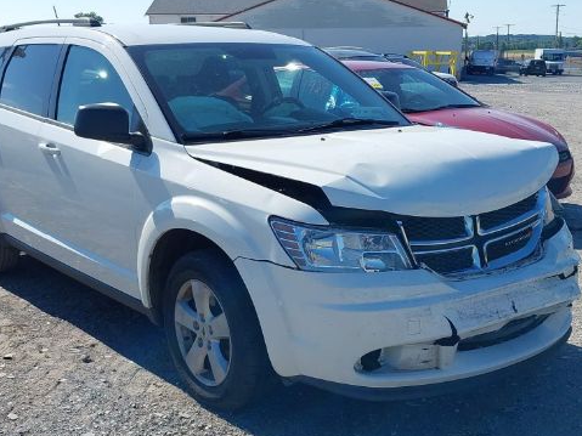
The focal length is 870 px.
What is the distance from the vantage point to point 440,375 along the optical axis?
385cm

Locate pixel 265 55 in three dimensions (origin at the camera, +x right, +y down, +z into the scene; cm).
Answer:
(-16, -102, 550)

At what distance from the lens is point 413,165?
13.3 ft

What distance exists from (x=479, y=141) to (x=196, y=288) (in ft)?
5.45

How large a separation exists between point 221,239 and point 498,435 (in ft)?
5.37

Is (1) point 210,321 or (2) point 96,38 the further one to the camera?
(2) point 96,38

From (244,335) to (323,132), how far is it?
1.35m

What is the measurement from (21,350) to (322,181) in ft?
8.48

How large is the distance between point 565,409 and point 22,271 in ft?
14.8

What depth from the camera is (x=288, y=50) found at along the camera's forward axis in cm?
570

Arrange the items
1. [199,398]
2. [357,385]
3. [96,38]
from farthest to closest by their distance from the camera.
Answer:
[96,38] > [199,398] > [357,385]

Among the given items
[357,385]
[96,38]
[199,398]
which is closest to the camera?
[357,385]

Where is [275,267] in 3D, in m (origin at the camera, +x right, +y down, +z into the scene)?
(-0.07, 0.22, 3.86)

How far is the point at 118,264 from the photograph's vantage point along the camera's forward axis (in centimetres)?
496

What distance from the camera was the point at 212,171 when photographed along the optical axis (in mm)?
4287

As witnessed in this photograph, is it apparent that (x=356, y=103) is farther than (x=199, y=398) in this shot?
Yes

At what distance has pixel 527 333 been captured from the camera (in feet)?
14.1

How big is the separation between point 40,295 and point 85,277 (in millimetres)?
1327

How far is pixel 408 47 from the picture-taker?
2169 inches

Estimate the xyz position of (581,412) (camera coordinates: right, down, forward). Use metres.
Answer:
(1.48, 0.99, 4.41)

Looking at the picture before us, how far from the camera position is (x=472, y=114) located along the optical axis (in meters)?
9.14

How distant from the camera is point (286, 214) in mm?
3860
